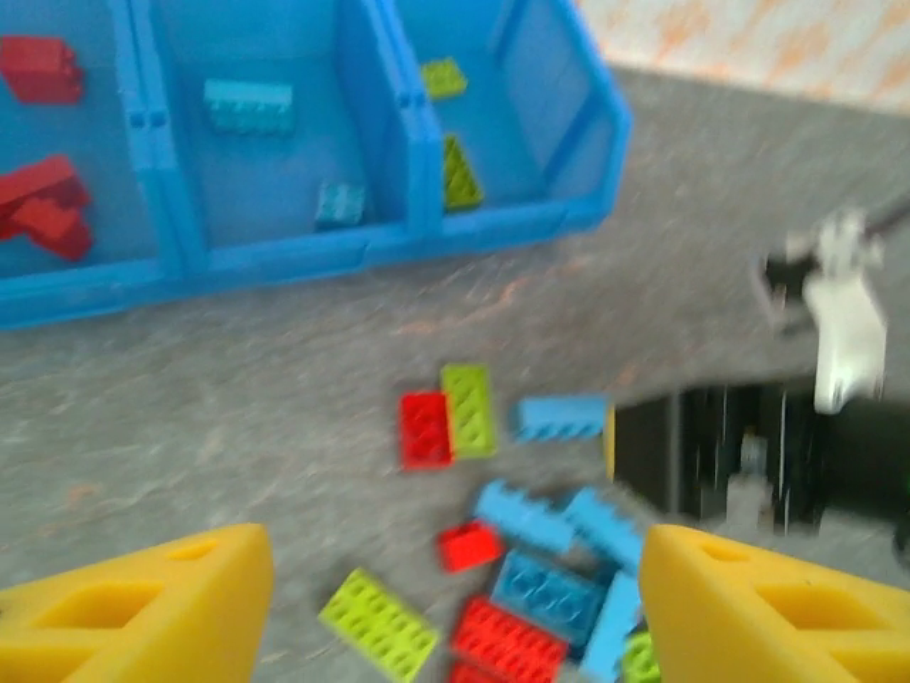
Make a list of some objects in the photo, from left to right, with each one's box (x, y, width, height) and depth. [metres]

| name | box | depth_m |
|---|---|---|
| red toy brick | [0, 36, 84, 68] | 0.389 |
| red toy brick | [0, 155, 91, 64] | 0.361 |
| blue plastic bin | [0, 0, 175, 327] | 0.415 |
| red toy brick | [11, 198, 81, 62] | 0.351 |
| blue toy brick | [203, 78, 91, 59] | 0.417 |
| blue toy brick | [316, 184, 49, 44] | 0.414 |
| lime green toy brick | [318, 569, 121, 114] | 0.320 |
| red toy brick | [400, 391, 52, 80] | 0.367 |
| lime green toy brick | [421, 57, 47, 43] | 0.495 |
| red toy brick | [438, 521, 67, 52] | 0.336 |
| lime green toy brick | [441, 364, 55, 94] | 0.383 |
| lime green toy brick | [444, 134, 39, 77] | 0.437 |
| red toy brick | [451, 596, 118, 87] | 0.331 |
| blue toy brick | [473, 480, 101, 74] | 0.349 |
| blue toy brick | [491, 549, 115, 101] | 0.344 |
| blue toy brick | [513, 394, 96, 49] | 0.378 |
| blue toy brick | [563, 487, 80, 88] | 0.358 |
| blue toy brick | [579, 572, 62, 111] | 0.339 |

